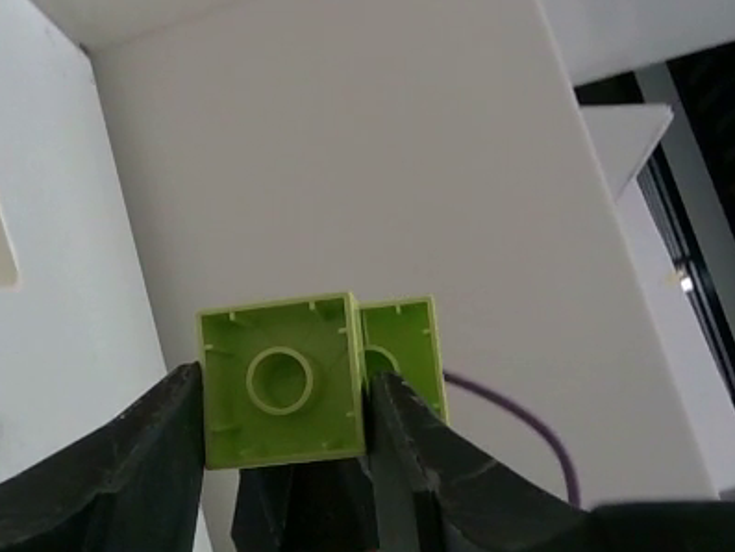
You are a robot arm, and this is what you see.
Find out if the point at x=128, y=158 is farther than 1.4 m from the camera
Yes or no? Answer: no
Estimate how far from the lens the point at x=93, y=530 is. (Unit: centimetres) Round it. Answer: 7
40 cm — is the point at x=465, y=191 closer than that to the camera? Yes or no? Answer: no
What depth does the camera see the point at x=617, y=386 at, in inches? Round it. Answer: 32
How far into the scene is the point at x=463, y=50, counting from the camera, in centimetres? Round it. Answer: 89
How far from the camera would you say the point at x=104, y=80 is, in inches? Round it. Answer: 36
